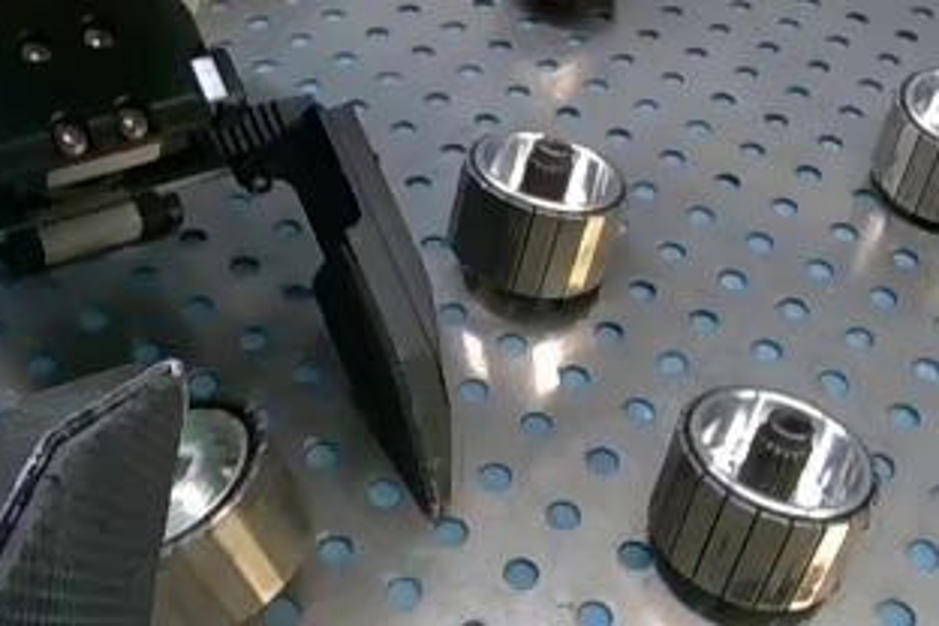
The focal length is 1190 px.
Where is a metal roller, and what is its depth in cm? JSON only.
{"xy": [765, 492], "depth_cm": 20.3}
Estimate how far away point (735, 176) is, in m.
0.295
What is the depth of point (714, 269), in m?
0.272
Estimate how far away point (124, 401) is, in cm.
9.1
